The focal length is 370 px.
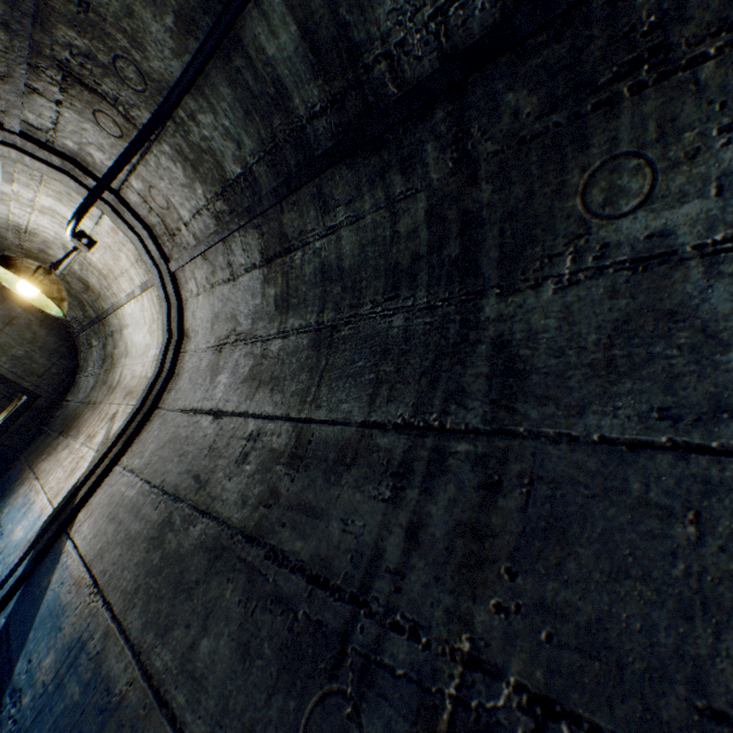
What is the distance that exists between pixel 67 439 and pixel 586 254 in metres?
3.82

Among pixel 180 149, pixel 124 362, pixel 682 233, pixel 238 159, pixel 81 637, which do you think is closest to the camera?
pixel 682 233

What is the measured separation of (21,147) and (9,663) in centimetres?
215

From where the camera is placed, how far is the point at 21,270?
6.74 ft

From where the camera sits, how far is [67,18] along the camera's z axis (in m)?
1.17

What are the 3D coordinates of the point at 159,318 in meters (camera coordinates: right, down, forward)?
(-1.39, -0.32, 2.46)

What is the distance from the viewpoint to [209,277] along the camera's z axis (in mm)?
1873

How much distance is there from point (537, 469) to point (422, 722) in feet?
1.25

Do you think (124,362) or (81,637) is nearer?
(81,637)

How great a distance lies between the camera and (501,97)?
79cm

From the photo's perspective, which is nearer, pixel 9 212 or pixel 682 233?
pixel 682 233

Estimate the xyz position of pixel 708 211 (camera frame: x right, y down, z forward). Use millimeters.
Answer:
(535, -243, 574)

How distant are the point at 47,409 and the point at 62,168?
12.3 feet

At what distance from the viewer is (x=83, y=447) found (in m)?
2.54

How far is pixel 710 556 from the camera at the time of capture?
0.42m

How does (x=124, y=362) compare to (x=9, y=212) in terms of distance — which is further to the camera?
(x=124, y=362)

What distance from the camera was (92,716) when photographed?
0.85 m

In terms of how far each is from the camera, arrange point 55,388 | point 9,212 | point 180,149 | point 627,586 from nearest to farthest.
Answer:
point 627,586
point 180,149
point 9,212
point 55,388

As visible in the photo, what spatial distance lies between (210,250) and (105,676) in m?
1.61

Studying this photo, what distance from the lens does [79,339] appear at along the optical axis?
4441 millimetres

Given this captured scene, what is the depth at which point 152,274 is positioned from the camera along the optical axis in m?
2.20

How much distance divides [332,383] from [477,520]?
0.58 metres

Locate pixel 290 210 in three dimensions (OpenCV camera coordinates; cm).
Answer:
(-28, -57, 133)
